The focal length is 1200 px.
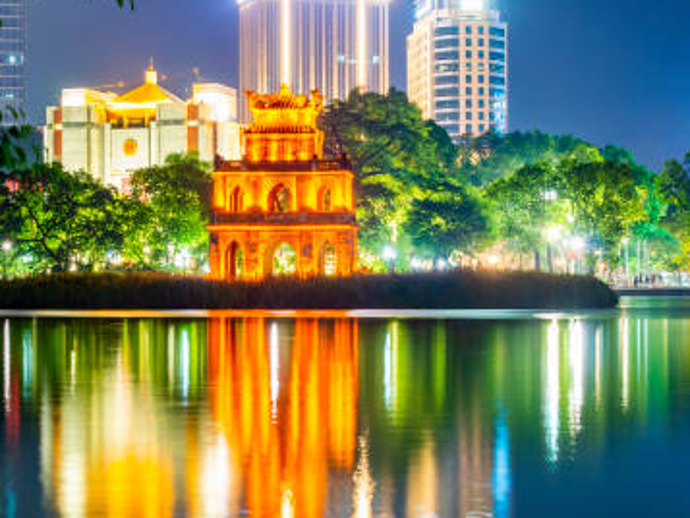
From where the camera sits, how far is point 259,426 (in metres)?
16.5

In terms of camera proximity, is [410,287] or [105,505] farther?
[410,287]

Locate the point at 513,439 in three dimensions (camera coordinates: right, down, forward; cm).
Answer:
(214, 230, 1539)

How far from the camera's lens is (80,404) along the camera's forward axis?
62.8ft

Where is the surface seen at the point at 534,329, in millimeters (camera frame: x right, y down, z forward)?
(6858, 2557, 43816)

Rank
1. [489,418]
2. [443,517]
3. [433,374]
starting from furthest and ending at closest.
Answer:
1. [433,374]
2. [489,418]
3. [443,517]

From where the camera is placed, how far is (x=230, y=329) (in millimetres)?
43336

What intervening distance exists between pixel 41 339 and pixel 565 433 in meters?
25.1

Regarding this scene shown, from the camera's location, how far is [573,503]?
11376mm

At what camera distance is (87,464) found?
44.0 ft

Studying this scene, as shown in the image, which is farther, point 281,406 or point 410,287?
point 410,287

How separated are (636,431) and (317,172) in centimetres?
6416

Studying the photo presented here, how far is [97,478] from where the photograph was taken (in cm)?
1253

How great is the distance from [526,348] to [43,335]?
16750 mm

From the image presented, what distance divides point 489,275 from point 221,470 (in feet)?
169

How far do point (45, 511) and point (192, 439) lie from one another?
4.46 m

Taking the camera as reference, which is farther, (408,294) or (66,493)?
(408,294)

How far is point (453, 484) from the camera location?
12.2m

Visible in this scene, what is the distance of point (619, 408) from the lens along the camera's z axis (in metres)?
19.0

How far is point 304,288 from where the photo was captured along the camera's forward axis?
6251cm

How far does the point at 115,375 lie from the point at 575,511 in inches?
593

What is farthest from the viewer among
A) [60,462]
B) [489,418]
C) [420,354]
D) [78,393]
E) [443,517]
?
[420,354]

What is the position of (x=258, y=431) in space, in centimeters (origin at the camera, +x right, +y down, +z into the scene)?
(-115, 229, 1590)
